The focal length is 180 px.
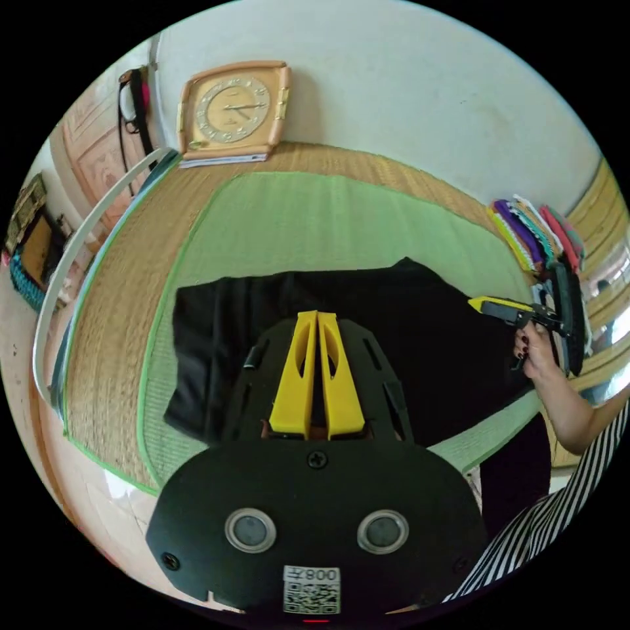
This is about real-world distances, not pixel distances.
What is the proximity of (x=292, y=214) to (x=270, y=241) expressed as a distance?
0.099 metres

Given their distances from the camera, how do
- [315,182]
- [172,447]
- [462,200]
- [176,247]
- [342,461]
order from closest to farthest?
[342,461] → [172,447] → [176,247] → [315,182] → [462,200]

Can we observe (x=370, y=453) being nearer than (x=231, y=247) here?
Yes

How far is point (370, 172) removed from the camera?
52.8 centimetres

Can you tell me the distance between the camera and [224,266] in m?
0.320

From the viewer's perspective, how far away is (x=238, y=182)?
419 millimetres

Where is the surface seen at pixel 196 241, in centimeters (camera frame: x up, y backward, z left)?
(17.8, -33.1, 26.9)

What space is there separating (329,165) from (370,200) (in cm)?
22.7

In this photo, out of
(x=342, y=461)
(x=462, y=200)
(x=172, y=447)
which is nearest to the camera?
(x=342, y=461)

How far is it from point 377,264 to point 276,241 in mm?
215

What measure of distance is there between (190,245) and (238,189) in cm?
22.1

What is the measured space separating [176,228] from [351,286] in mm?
440

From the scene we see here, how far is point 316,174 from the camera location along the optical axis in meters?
0.469

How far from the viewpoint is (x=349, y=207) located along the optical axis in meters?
0.426

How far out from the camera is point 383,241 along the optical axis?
0.398 meters

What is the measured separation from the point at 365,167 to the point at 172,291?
0.742 m

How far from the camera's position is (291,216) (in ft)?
1.268

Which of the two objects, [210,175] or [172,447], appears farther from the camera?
[210,175]

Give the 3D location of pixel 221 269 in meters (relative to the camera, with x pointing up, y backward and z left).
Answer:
(0.102, -0.318, 0.187)

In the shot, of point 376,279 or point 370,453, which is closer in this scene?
point 370,453

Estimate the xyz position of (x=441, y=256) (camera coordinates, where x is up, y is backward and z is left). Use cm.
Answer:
(17.7, -41.9, -33.1)

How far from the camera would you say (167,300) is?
27.8 cm

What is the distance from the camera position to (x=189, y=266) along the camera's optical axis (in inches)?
12.15
